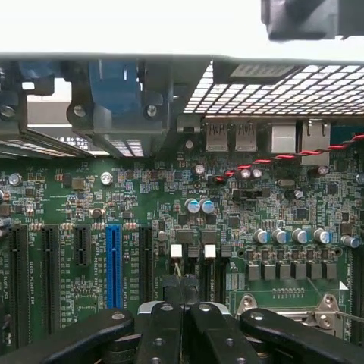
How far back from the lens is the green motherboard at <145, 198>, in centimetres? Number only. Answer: 19.4
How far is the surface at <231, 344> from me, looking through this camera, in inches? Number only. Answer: 3.1
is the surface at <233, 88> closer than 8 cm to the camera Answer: No
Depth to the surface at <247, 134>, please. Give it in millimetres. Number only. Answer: 184
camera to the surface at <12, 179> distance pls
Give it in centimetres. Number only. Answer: 18.3
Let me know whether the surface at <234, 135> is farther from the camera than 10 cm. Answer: Yes
